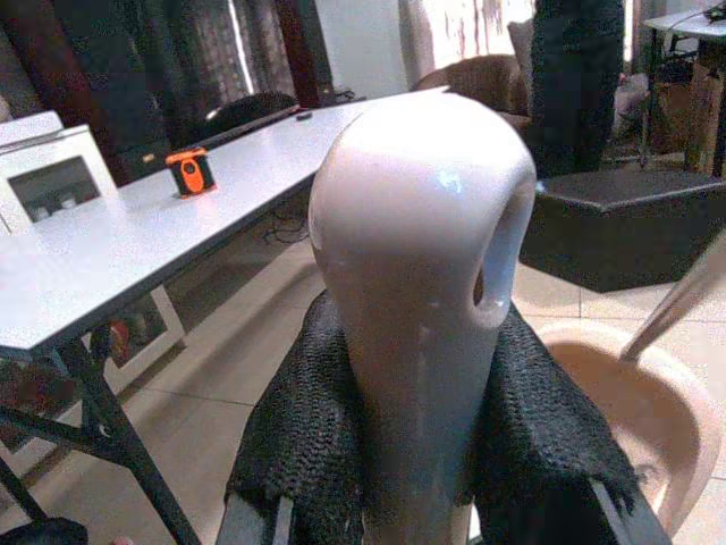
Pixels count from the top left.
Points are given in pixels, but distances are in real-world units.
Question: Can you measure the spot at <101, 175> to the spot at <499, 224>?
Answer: About 49.4 inches

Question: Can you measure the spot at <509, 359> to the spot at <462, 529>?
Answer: About 1.9 inches

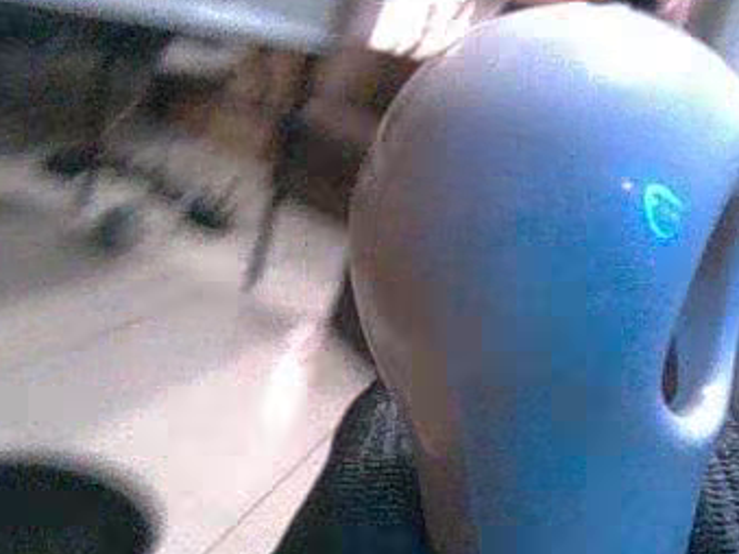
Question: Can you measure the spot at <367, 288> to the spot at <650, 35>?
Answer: About 1.1 inches

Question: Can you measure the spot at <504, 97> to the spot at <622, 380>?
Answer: About 0.8 inches

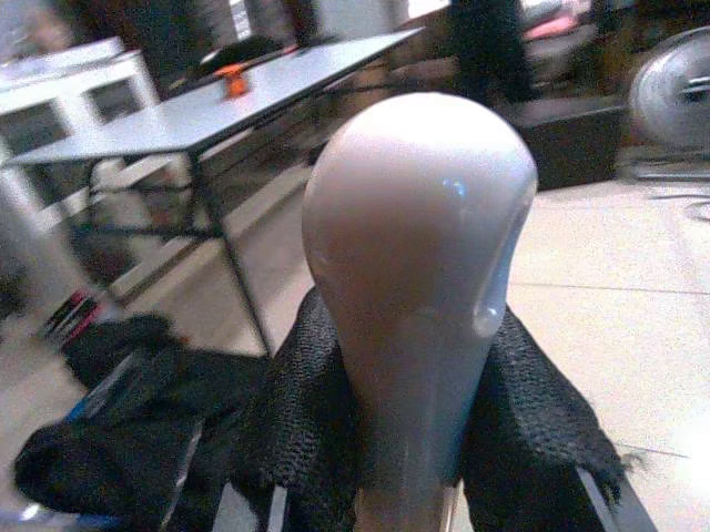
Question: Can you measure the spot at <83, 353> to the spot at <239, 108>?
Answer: About 26.6 inches

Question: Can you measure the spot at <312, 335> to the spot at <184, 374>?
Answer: About 37.3 inches

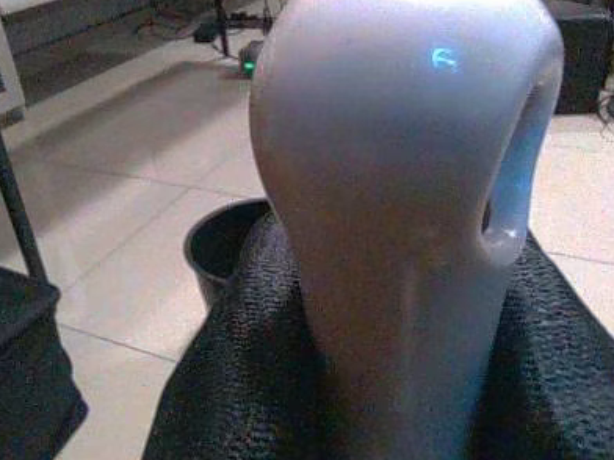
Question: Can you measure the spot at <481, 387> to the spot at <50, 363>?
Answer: About 36.1 inches

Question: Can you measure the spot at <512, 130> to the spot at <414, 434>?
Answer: About 1.3 inches

